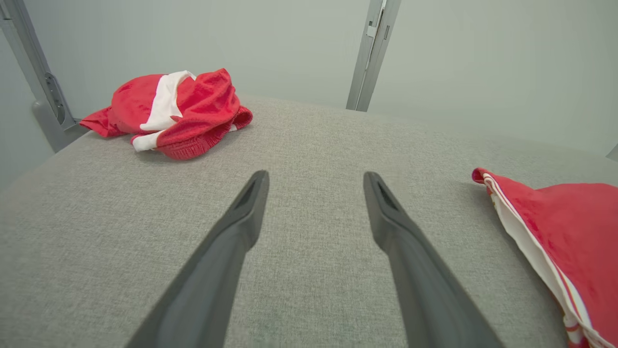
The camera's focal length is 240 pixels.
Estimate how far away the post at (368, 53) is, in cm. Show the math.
Physical span ≈ 7.6 cm
Endpoints: (358, 51), (383, 56)
Apparent span = √((383 − 358)² + (56 − 51)²) = 25 px
Depth = focal length × physical span ÷ apparent span = 240 × 7.6 ÷ 25 = 73.0 cm
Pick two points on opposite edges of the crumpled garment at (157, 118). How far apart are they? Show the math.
Physical span ≈ 20.8 cm
Endpoints: (86, 127), (246, 108)
Apparent span = √((246 − 86)² + (127 − 108)²) = 161 px
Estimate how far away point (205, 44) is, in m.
0.690
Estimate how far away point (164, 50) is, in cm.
70.4
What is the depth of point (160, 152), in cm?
27.3
